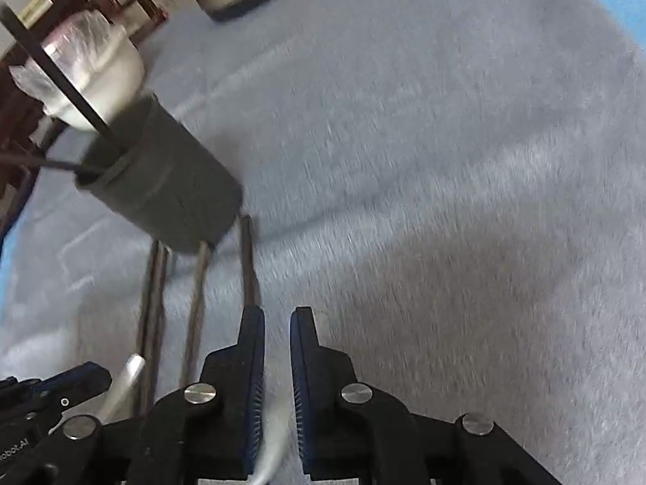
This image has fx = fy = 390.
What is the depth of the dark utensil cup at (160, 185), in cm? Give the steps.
Real size ≈ 7.2 cm
Endpoints: (127, 219), (202, 145)
Size in pixels = √((202 - 127)² + (219 - 145)²) = 105 px
Distance = focal length · real size / size in pixels = 390 · 7.2 / 105 = 26.7 cm
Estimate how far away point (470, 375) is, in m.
0.15
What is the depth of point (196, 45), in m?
0.52
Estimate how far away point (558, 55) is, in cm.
19.9
